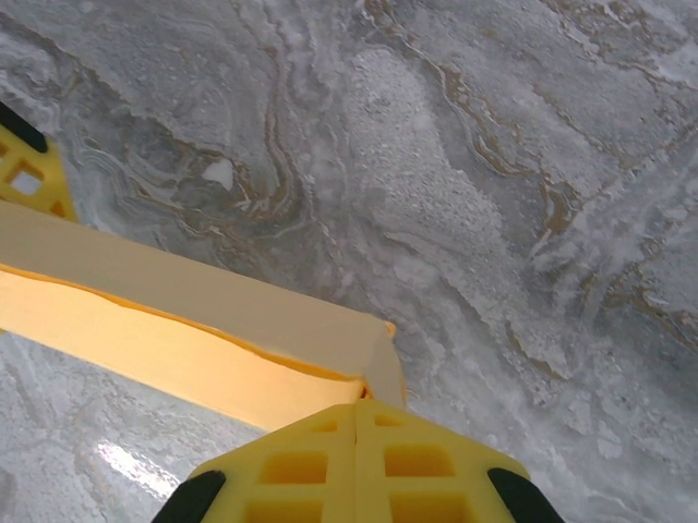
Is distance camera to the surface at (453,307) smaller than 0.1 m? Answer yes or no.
no

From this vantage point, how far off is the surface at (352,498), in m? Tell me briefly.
About 0.057 m from the camera.

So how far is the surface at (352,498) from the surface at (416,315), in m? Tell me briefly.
Roughly 0.175 m in a straight line.

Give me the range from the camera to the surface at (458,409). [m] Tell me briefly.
It's roughly 0.215 m from the lens.

